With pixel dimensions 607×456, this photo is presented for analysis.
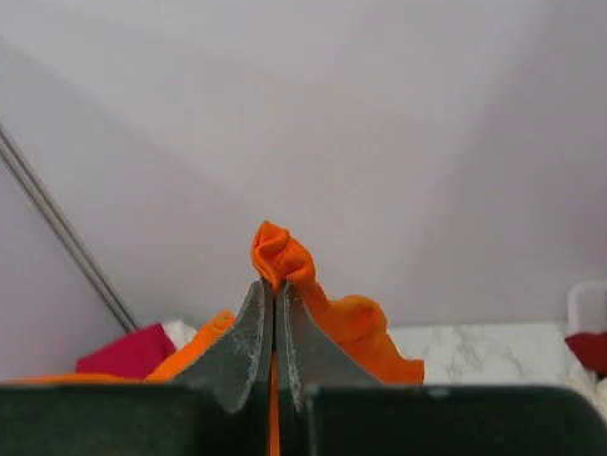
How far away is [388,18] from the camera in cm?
64.4

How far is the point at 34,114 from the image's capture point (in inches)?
35.17

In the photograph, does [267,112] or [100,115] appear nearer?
[267,112]

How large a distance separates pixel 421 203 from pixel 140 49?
51.0 cm

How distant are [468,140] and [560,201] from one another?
0.166 meters

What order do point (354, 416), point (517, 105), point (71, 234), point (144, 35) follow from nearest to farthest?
point (354, 416)
point (517, 105)
point (144, 35)
point (71, 234)

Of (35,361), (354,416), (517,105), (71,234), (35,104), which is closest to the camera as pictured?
(354,416)

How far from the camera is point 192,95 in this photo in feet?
2.575

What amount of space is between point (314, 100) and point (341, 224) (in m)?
0.229

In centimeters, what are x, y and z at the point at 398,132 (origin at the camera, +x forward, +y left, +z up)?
(73.4, -14.1, 14.3)

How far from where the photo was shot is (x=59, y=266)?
1.055 metres

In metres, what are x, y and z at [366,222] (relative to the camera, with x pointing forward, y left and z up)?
(0.846, -0.107, 0.010)

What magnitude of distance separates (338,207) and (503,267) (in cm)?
29.2

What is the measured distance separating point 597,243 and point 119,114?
0.808 m

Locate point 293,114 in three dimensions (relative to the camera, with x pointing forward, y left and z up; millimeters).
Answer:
(760, 16, 176)

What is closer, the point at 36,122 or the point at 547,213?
the point at 547,213

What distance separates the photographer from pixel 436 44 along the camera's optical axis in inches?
25.51

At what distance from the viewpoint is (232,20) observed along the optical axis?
27.43 inches

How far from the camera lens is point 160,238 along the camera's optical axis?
100.4 cm

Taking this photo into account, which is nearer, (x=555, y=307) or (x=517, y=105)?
(x=517, y=105)

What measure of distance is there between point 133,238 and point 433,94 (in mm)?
673

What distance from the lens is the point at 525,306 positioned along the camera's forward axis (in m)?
0.864

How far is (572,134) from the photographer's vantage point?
67.2cm
